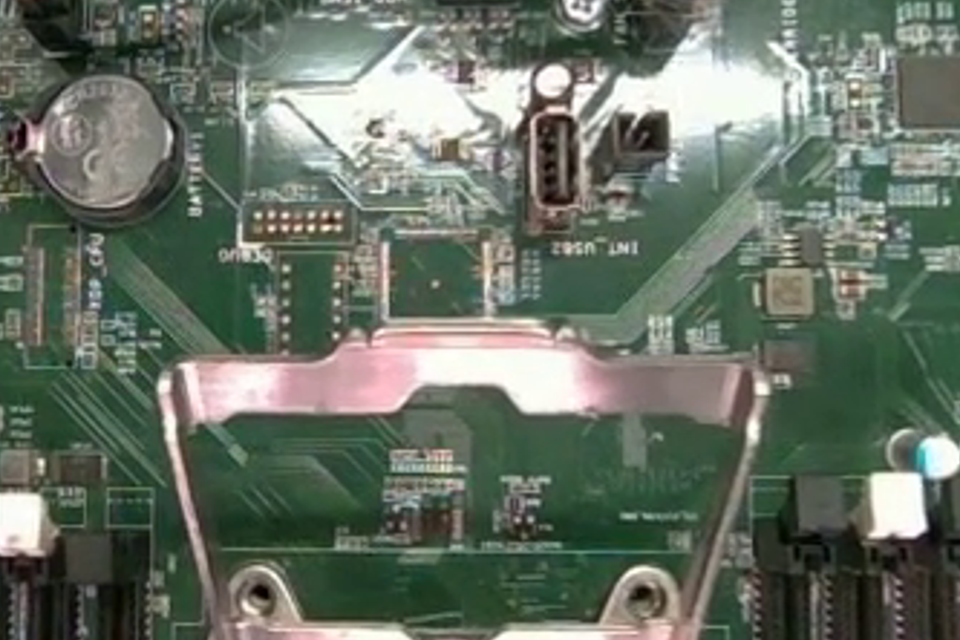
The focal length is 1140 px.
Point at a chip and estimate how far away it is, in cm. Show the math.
Position in the image: (932, 82)
Endpoints: (936, 56), (936, 128)
Apparent size = 128 - 56 = 72 px
Real size ~ 1.1 cm
Depth = focal length * real size / apparent size = 1140 * 1.1 / 72 = 17.4 cm
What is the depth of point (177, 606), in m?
0.166
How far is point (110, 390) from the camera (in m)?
0.169
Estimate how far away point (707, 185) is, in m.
0.168
